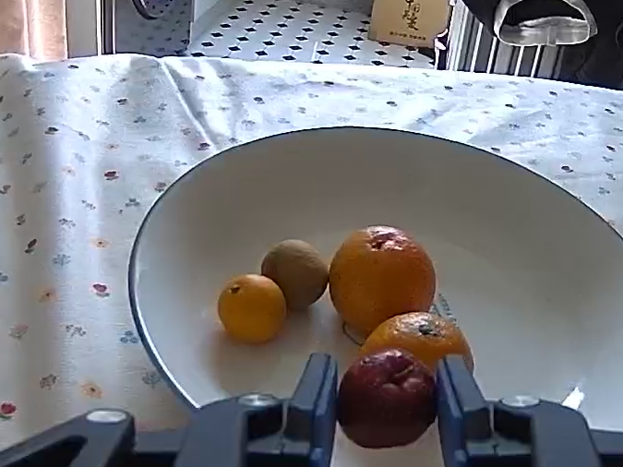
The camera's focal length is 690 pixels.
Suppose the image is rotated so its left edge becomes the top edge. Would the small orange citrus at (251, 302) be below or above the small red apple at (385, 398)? above
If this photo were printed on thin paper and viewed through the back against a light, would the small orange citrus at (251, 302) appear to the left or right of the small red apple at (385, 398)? right
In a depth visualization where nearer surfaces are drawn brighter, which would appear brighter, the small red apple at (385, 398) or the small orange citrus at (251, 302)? the small red apple
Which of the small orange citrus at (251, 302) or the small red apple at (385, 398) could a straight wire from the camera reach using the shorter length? the small red apple
